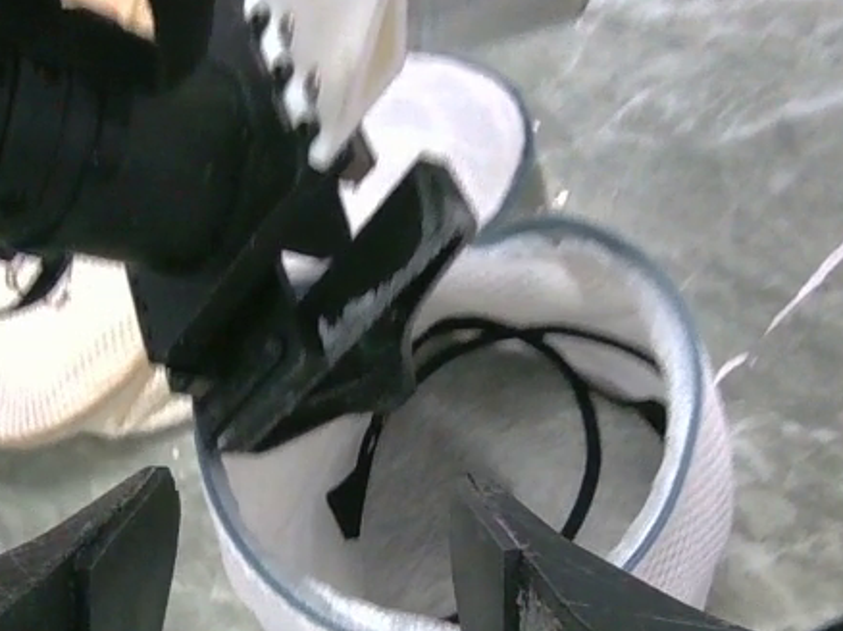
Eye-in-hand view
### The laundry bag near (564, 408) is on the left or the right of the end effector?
Relative to my fingers, the laundry bag near (564, 408) is on my right.

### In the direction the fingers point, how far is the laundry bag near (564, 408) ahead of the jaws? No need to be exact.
To be level with the laundry bag near (564, 408), the gripper must still advance 117 mm.

